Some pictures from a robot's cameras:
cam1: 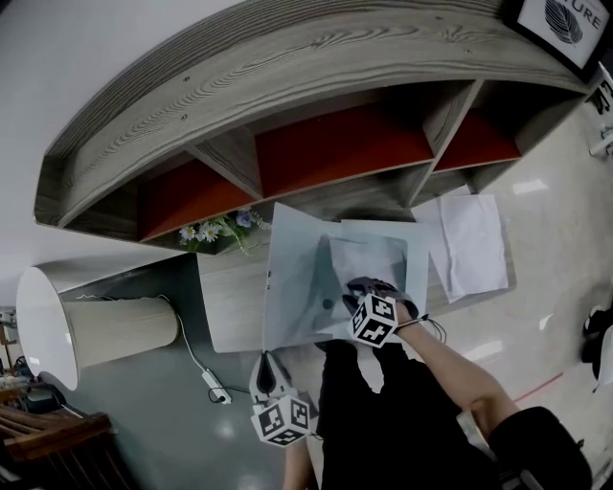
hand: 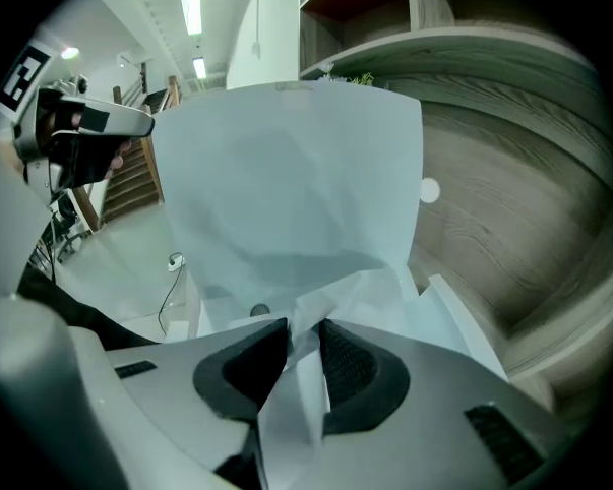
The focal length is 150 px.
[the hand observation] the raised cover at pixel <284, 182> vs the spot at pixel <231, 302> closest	the raised cover at pixel <284, 182>
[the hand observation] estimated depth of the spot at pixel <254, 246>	7 inches
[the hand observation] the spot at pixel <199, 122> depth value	4 inches
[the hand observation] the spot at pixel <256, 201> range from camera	6 inches
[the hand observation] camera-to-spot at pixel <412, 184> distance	7 inches
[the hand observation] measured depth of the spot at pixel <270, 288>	8 inches
